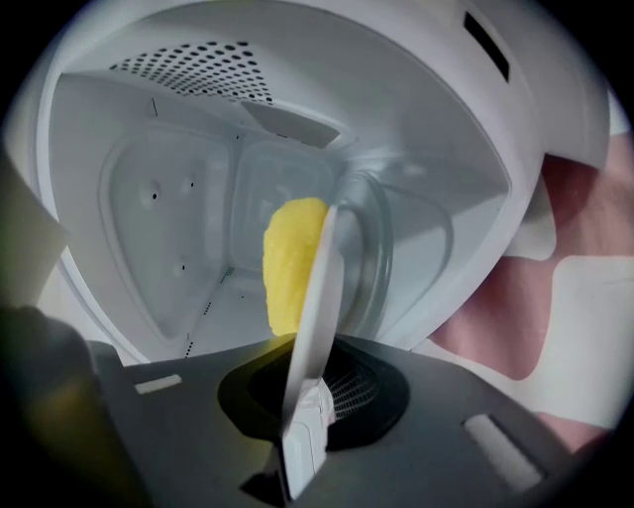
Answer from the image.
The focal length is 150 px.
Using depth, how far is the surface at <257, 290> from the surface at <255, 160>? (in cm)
~25 cm

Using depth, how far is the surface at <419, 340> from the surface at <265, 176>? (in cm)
~29 cm

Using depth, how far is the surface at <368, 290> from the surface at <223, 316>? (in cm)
~25 cm

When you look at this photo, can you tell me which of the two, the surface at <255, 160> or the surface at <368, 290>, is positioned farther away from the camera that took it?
the surface at <255, 160>

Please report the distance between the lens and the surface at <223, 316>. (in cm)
~23 cm

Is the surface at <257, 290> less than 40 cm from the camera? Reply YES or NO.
YES

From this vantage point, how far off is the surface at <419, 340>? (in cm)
~8 cm

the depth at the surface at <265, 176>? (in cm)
~23 cm

